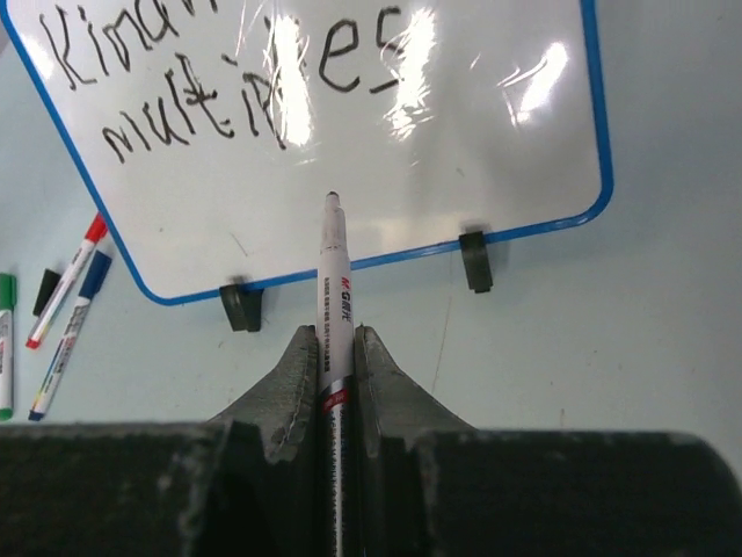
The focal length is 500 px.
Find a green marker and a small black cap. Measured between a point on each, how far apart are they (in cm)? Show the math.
Green marker: pixel (4, 342), depth: about 41.8 cm
Small black cap: pixel (45, 291), depth: about 42.1 cm
Gap in the image plane: about 5.5 cm
Depth gap = 42.1 - 41.8 = 0.3 cm
Straight-line distance = sqrt(gap in the image plane^2 + depth gap^2) = sqrt(5.5^2 + 0.3^2) = 5.5 cm
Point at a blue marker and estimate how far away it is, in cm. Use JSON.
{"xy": [72, 330], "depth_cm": 39.4}
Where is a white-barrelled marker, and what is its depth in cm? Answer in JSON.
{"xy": [333, 291], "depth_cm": 13.8}
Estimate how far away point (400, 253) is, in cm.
29.0
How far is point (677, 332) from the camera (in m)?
0.239
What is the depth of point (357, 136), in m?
0.265
